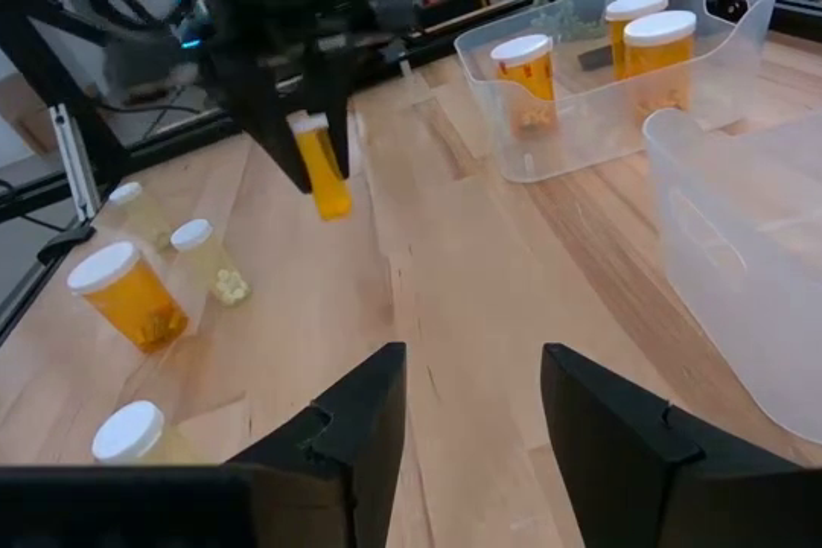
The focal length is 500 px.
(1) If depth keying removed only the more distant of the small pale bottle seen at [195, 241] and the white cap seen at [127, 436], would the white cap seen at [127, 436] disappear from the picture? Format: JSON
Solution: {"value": "no"}
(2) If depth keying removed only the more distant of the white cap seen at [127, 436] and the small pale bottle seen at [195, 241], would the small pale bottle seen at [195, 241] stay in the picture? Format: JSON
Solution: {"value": "no"}
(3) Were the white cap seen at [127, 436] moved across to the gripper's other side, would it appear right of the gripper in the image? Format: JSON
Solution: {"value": "yes"}
